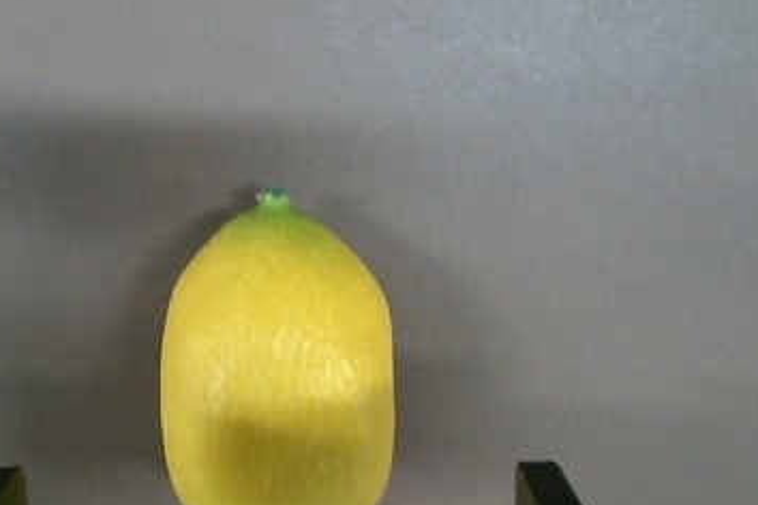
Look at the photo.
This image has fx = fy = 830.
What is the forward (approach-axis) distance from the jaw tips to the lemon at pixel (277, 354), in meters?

0.023m.

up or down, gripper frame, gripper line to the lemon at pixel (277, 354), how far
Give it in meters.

Up: 0.017m.

